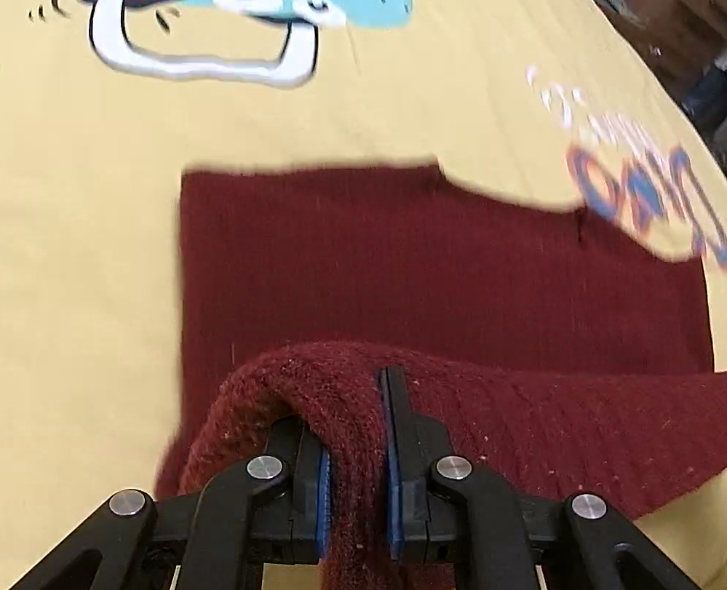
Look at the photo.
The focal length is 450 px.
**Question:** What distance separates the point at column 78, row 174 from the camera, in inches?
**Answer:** ~10.7 in.

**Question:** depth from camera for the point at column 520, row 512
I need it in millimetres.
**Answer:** ~65 mm.

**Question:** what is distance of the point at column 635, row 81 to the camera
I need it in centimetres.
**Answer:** ~70.2 cm.

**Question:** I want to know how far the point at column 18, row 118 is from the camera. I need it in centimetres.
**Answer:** ~27.3 cm.

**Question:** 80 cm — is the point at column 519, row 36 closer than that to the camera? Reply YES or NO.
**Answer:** YES.

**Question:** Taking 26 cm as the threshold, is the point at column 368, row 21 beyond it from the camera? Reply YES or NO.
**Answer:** YES.

